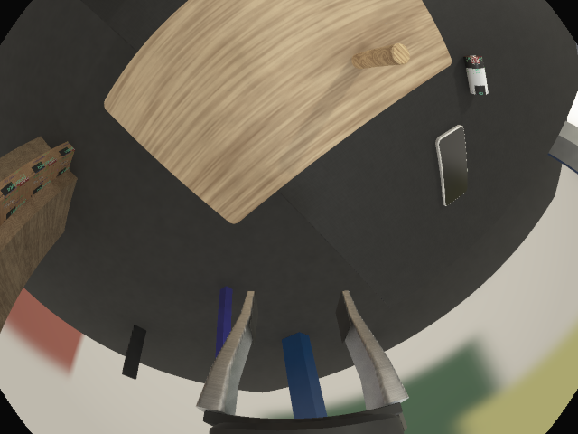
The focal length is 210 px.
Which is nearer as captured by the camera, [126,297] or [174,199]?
[174,199]

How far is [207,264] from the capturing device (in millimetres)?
1285

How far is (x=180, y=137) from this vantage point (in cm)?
20.6

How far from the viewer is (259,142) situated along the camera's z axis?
226 millimetres

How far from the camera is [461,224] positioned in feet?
1.22

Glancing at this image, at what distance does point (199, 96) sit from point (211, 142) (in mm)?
56

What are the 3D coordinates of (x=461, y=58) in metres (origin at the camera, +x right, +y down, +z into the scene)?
(0.262, -0.242, 0.173)

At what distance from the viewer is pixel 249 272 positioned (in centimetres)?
137.6

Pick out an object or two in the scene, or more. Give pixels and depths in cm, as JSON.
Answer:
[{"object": "phone", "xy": [452, 164], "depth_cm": 26.8}, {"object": "cylinder", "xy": [382, 57], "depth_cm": 13.0}, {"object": "battery", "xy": [473, 75], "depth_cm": 17.1}]

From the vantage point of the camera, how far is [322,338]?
2.23 metres

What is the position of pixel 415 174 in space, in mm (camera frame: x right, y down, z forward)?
(198, -65, 280)

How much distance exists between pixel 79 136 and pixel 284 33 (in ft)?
4.24

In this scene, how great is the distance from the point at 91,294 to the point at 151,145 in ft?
7.72

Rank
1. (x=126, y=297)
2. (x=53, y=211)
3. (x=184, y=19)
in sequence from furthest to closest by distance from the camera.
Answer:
1. (x=126, y=297)
2. (x=53, y=211)
3. (x=184, y=19)

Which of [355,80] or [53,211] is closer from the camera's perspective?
[355,80]

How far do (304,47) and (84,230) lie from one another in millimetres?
1708

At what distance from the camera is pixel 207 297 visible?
58.24 inches

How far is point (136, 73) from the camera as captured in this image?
5.96 inches
